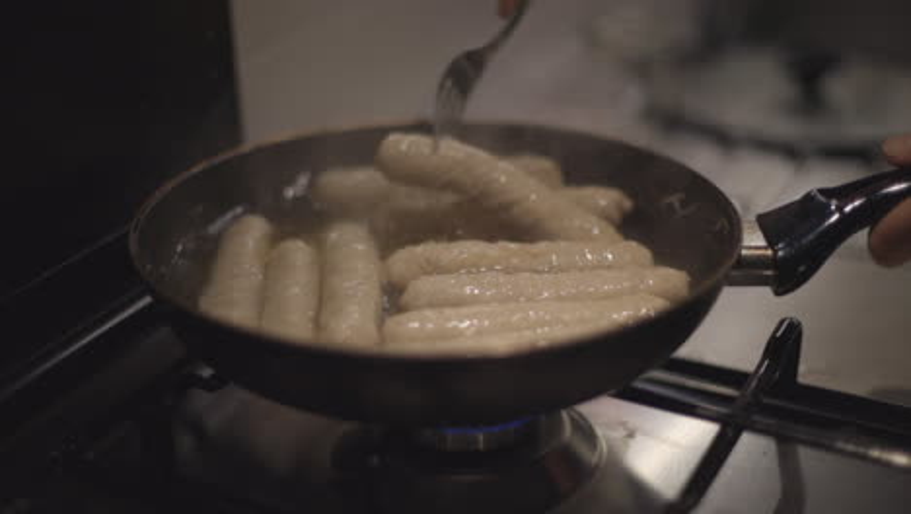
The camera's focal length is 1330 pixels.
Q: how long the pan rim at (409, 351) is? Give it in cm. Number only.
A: 24.2
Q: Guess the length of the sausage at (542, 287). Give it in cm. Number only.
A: 13.1
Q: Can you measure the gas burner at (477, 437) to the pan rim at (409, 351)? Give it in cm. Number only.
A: 8.2
